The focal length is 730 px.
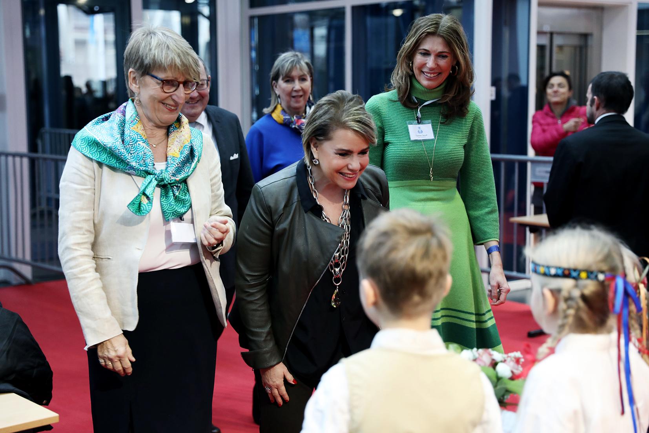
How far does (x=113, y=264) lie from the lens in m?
2.17

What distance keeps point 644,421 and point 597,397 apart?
0.21m

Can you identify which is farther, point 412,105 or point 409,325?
point 412,105

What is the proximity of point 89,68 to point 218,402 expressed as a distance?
460 cm

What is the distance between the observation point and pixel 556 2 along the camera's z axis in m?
7.03

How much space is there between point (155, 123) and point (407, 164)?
37.5 inches

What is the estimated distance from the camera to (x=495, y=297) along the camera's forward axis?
2.79 m

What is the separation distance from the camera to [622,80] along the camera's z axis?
3598 millimetres

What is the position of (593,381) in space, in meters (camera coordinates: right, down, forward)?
(0.54, 0.33, 1.47)

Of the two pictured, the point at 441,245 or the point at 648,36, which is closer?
the point at 441,245

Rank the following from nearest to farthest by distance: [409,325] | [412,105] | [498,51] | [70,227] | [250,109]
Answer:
1. [409,325]
2. [70,227]
3. [412,105]
4. [498,51]
5. [250,109]

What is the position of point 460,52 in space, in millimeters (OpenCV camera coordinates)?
(505, -608, 2717)

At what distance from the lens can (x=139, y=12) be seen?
730 centimetres

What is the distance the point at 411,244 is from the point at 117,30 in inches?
262

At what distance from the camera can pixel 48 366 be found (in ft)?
8.09

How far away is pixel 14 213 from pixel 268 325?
5234 millimetres

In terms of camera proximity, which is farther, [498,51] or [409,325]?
[498,51]

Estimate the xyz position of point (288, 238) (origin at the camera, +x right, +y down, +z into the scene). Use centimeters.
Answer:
(-11, 7, 222)

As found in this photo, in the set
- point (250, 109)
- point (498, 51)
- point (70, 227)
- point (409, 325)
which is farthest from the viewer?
point (250, 109)

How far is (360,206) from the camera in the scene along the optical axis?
233 centimetres

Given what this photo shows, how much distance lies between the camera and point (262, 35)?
7.91 meters

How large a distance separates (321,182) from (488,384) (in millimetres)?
1002

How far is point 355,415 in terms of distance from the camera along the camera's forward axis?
1394 mm
